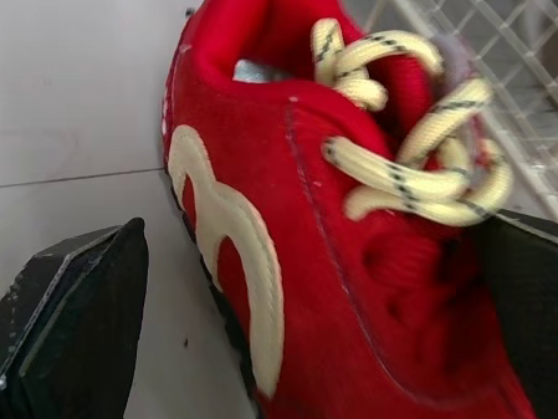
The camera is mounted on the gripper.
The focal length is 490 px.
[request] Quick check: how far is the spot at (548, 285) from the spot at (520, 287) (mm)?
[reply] 7 millimetres.
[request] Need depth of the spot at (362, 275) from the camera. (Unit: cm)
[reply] 8.4 centimetres.
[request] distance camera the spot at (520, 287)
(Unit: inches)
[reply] 3.2 inches.
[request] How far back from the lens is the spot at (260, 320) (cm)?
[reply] 9.1 centimetres.
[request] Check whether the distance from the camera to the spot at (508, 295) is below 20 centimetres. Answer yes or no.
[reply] Yes.
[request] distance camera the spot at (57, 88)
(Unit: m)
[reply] 0.143 metres.
